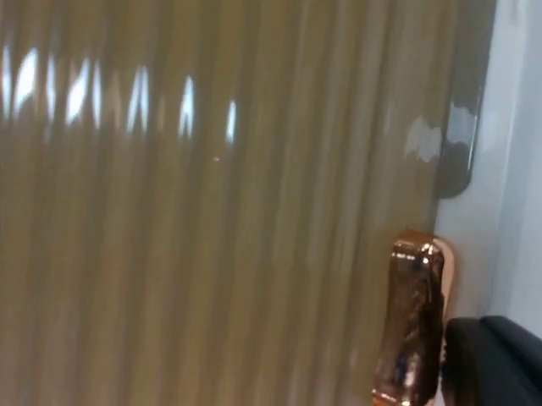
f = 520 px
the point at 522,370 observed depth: 3.7 inches
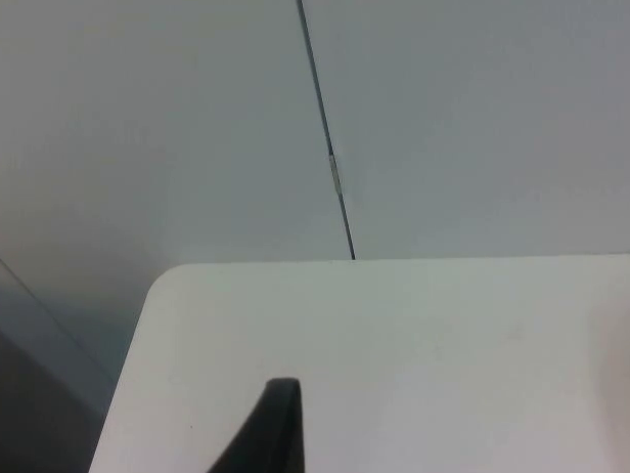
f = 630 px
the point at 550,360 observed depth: 20.7 inches
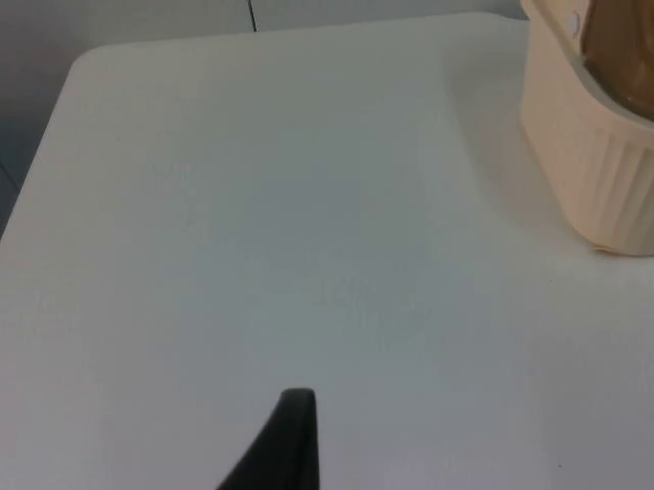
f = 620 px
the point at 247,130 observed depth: 24.5 inches
